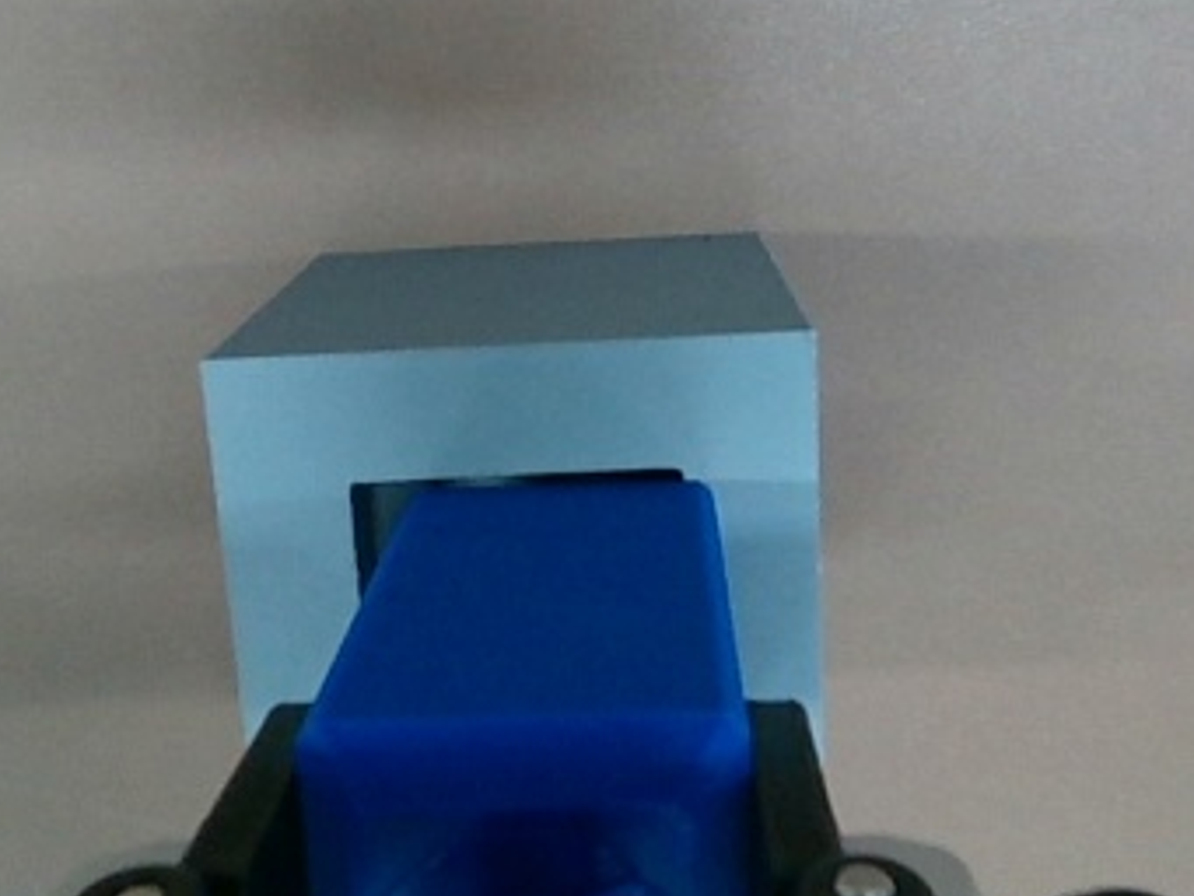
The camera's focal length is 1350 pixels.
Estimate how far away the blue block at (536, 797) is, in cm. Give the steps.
Physical span ~ 4.3 cm
Edge pixels: (303, 816), (750, 781)
Apparent span = sqrt((750 - 303)**2 + (816 - 781)**2) = 448 px
Depth = focal length * physical span / apparent span = 1350 * 4.3 / 448 = 13.0 cm
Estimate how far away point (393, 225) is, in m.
0.28
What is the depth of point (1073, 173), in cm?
27.4
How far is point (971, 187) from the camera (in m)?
0.28
